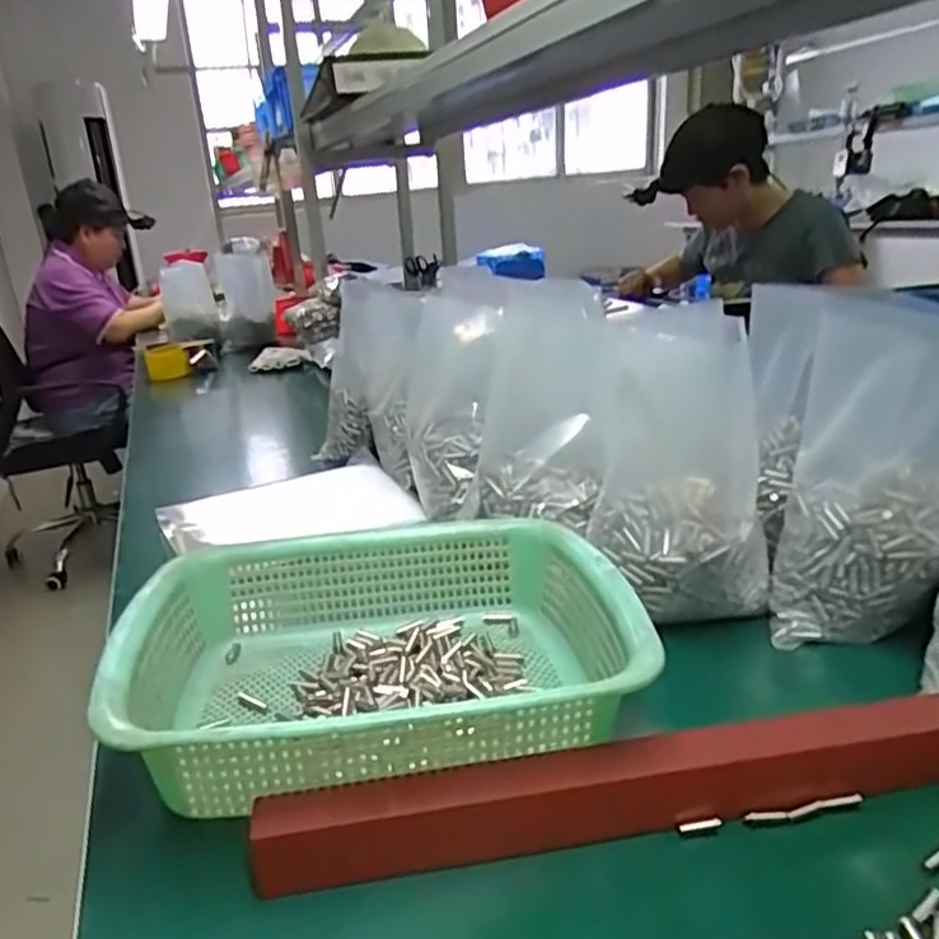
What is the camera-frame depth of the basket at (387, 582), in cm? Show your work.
Edges: (86, 716), (641, 600)
Real span across the view ≈ 35.8 cm
Span in the image = sqrt((641 - 86)^2 + (716 - 600)^2) = 567 px
Focal length ≈ 720 px
Distance = focal length * real span / span in the image = 720 * 35.8 / 567 = 45.5 cm
